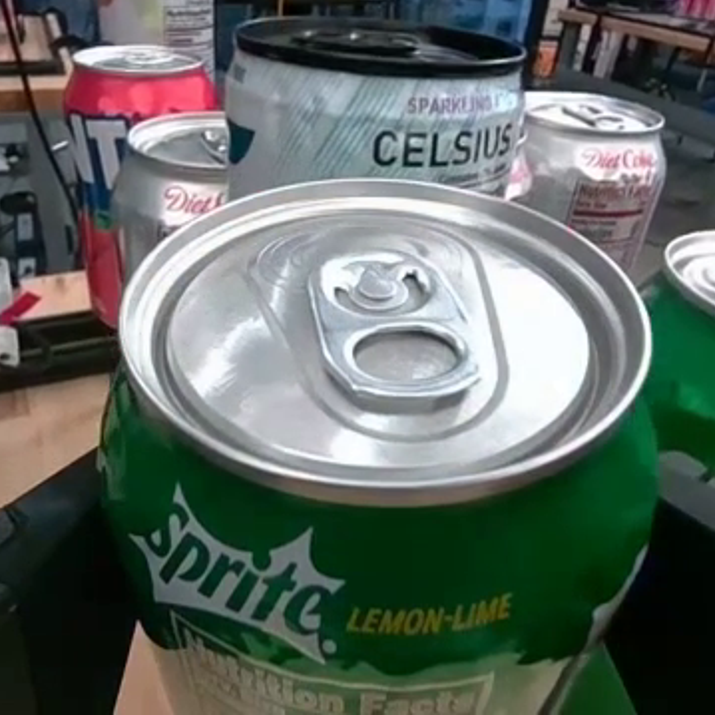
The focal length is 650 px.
From the lens, the green Sprite can @ (377, 536) is about sixty-one millimetres away.
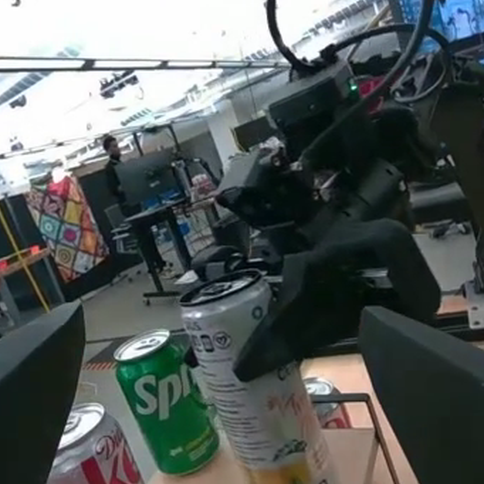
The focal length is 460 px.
From the lens, the green can @ (165, 396) is about three hundred ninety-three millimetres away.
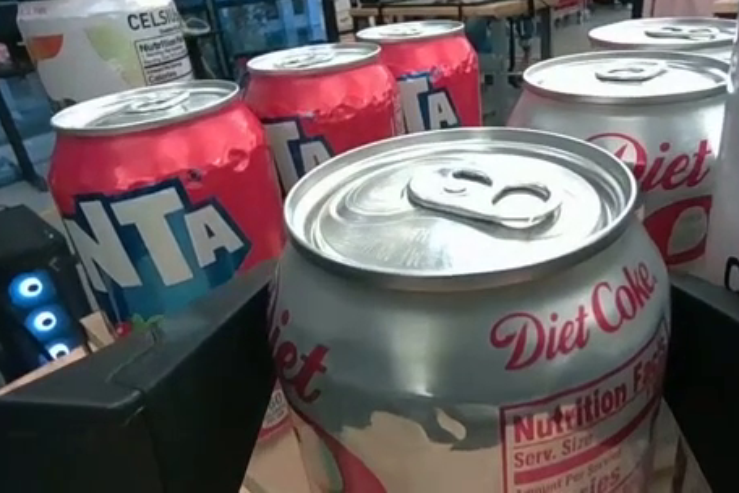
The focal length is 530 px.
From the lens, the silver Diet Coke can @ (465, 313) is about sixty-eight millimetres away.
